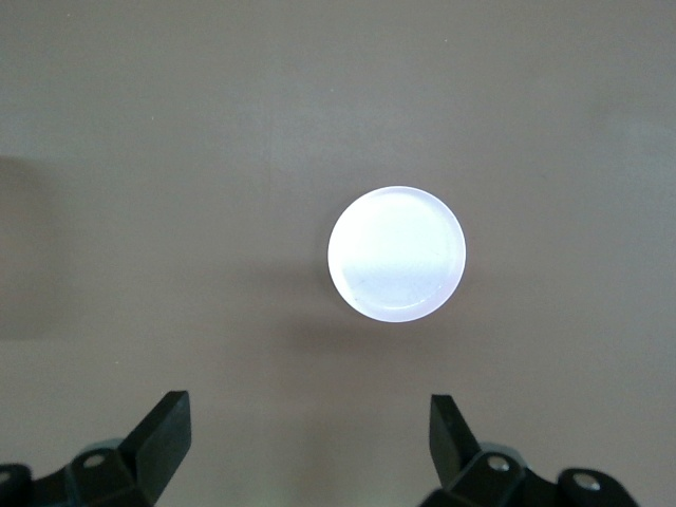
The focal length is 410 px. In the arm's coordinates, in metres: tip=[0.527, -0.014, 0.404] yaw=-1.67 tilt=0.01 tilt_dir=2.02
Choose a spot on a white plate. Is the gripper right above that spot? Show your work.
White plate: at (397, 255)
Spot straight below the gripper: (333, 263)
Gap right in the image ~ 0.088 m
Gap up in the image ~ 0.010 m
Image right, in the arm's axes = (cos(yaw), sin(yaw)) = (cos(-1.67), sin(-1.67)) = (-0.099, -0.995)
Image up, in the arm's axes = (-sin(yaw), cos(yaw)) = (0.995, -0.099)
Move = gap right * image right + gap up * image up = 0.088 * (-0.099, -0.995) + 0.010 * (0.995, -0.099) = (0.001, -0.089) m
Goal = tip + move = (0.527, -0.014) + (0.001, -0.089) = (0.528, -0.103) m
Distance to move = sqrt(0.001**2 + (-0.089)**2) = 0.089 m
Lined up (within 0.02 m)? 0.089 >= 0.02, so no
